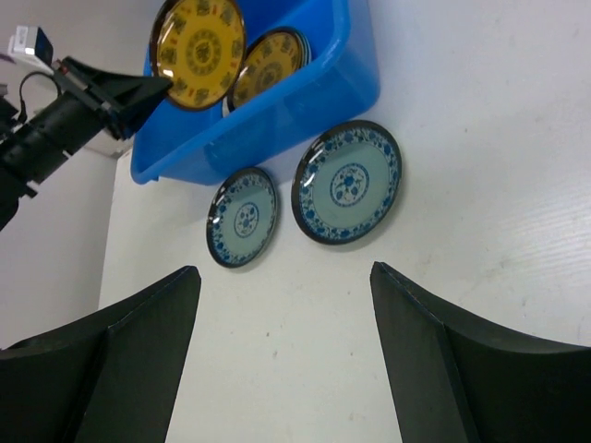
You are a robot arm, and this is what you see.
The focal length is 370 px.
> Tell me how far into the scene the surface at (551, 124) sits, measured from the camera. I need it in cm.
30.7 cm
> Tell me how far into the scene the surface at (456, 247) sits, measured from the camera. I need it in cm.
33.4 cm
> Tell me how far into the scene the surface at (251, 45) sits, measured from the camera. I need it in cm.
57.6 cm
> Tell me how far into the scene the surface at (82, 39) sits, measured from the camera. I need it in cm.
64.4 cm
